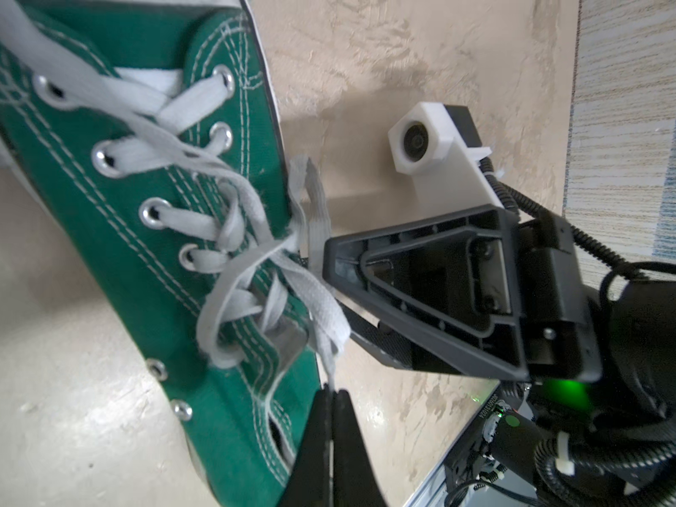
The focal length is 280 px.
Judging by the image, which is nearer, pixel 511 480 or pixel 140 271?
pixel 140 271

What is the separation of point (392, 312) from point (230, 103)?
9.1 cm

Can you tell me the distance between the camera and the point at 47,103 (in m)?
0.069

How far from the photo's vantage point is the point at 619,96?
0.409 meters

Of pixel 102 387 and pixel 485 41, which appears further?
pixel 485 41

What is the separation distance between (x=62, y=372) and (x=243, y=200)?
9.8cm

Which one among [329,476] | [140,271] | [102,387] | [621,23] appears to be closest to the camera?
[329,476]

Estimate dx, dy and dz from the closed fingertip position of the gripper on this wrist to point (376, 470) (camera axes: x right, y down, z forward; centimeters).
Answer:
(3.6, 13.0, 15.9)

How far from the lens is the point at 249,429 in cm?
11.1

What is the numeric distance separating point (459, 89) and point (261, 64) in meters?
0.194

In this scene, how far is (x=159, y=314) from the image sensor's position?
0.302 ft

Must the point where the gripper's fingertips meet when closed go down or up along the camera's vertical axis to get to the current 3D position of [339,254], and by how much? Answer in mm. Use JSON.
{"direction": "up", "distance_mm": 48}

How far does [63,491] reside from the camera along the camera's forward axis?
0.388ft

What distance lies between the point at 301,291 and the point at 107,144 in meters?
0.068

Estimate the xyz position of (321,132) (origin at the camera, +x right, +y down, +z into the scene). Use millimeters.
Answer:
(-10, -66, 162)

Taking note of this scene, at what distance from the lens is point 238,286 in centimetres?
9.3

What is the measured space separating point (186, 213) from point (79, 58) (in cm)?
4.3

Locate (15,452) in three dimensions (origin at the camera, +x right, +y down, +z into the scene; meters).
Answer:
(-0.121, 0.070, 0.107)

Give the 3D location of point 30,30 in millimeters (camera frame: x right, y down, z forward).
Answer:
(-68, -47, 60)

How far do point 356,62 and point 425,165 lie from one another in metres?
0.072

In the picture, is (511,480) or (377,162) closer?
(377,162)

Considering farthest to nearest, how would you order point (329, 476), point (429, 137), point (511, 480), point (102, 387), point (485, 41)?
point (511, 480) > point (485, 41) > point (429, 137) > point (102, 387) > point (329, 476)

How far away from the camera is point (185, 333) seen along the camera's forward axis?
96 millimetres

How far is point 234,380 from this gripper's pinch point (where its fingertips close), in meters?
0.037

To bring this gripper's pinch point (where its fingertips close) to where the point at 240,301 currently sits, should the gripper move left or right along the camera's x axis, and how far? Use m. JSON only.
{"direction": "left", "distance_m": 0.030}

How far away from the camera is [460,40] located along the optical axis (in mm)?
227

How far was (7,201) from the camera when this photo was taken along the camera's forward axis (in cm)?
9.3
